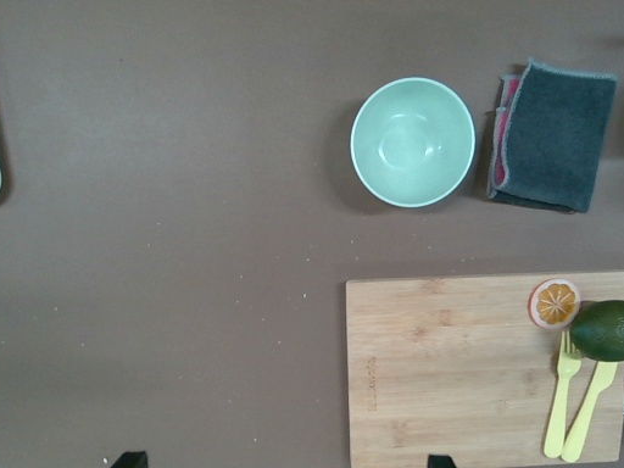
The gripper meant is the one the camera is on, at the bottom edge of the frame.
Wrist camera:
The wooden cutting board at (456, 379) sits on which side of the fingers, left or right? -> right
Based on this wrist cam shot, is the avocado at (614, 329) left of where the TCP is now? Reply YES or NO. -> NO
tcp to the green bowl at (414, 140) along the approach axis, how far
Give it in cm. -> 34.7cm
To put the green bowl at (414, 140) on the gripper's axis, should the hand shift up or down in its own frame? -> up
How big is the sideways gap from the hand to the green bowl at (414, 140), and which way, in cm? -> right 10.9cm
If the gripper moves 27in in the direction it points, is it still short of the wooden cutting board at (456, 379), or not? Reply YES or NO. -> NO
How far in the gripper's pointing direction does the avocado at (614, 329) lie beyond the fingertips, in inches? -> 12.3in
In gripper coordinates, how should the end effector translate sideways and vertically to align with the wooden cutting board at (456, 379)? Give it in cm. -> right 16.9cm, down 8.3cm
